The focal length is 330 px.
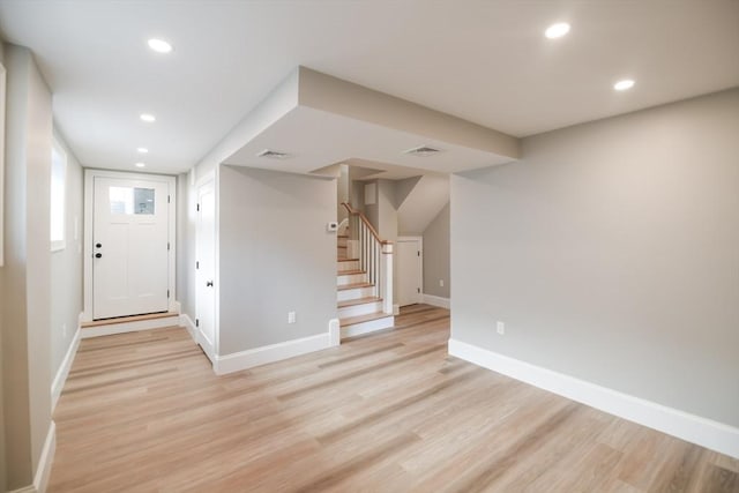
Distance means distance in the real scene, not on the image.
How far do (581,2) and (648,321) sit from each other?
2.28 meters

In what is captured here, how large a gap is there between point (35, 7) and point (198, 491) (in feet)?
8.09

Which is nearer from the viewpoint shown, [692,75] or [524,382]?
[692,75]

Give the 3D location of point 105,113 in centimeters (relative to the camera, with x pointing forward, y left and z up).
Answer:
(266, 213, 107)

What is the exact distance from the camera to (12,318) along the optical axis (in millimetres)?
1644

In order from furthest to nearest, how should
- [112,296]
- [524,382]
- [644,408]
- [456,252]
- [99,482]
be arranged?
[112,296] > [456,252] > [524,382] > [644,408] > [99,482]

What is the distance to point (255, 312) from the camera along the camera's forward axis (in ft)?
11.9

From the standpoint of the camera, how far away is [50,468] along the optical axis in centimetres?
197

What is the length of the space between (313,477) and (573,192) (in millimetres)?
2938

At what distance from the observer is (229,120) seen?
2812mm

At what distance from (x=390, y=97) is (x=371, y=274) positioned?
354cm

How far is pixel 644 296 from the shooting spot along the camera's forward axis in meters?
2.50

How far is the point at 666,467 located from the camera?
2031mm

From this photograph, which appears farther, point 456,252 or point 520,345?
point 456,252

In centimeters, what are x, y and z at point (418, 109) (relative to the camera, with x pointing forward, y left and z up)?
(247, -37, 103)

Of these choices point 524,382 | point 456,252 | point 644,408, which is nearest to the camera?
point 644,408

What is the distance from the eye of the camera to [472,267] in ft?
12.2

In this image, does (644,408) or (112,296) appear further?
(112,296)

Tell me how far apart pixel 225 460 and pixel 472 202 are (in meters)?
3.22

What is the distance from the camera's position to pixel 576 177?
112 inches

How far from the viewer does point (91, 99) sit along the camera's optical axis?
2.39 m

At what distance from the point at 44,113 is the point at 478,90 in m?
2.76

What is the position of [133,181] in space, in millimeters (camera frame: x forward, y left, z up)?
(5105, 3650, 1000)
